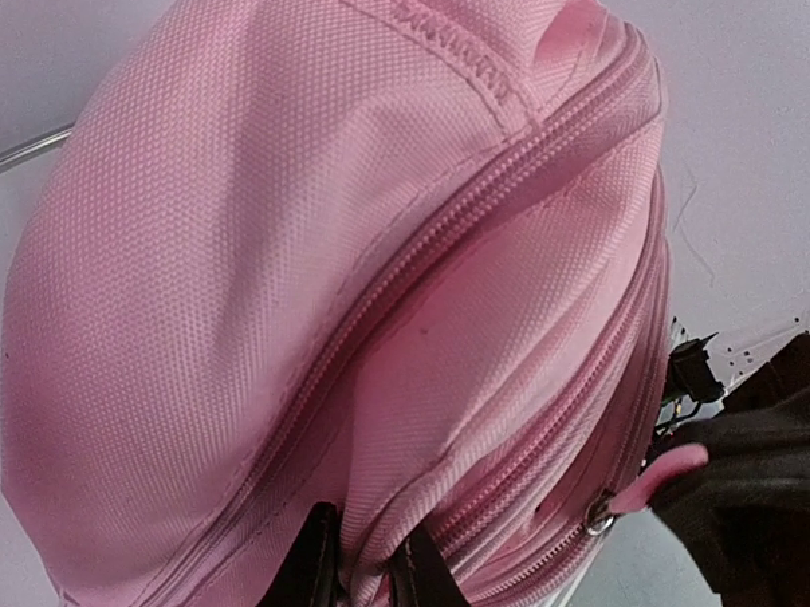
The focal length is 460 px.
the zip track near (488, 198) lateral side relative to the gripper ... Right
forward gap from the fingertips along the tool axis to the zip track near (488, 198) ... 15 mm
